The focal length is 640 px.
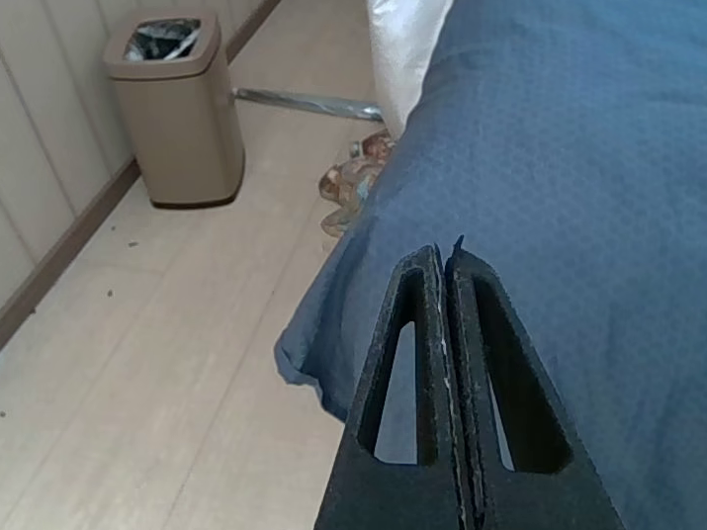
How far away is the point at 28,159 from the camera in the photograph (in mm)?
885

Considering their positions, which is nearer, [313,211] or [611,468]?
[611,468]

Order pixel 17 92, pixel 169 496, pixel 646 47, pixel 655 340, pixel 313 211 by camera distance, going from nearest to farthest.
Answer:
pixel 655 340
pixel 646 47
pixel 169 496
pixel 17 92
pixel 313 211

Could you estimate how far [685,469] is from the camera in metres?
0.31

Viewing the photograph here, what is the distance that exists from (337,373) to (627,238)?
171mm

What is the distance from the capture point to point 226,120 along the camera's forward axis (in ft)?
3.37

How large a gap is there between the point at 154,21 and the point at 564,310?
3.016 feet

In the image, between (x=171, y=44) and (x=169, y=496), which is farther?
(x=171, y=44)

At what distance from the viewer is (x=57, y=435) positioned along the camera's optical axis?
765 mm

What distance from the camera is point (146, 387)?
80.5 cm

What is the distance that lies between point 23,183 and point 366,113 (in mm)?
595

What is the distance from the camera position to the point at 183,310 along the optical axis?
89.4 centimetres

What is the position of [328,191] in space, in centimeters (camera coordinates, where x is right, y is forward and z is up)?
(-4.0, 105.5, 11.7)

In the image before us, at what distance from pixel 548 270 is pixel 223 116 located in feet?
2.66

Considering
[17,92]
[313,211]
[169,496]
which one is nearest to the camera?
[169,496]

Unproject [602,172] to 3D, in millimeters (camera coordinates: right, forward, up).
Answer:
(122, 311, 45)

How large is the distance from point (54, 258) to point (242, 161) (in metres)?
0.34

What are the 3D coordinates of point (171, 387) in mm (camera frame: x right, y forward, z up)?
(-227, 804, -154)

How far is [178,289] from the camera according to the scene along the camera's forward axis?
92.2 centimetres

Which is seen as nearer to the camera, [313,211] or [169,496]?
[169,496]

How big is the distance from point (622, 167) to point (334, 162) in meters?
0.83

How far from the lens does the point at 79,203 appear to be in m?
0.99

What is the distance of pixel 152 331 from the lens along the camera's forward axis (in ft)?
2.85
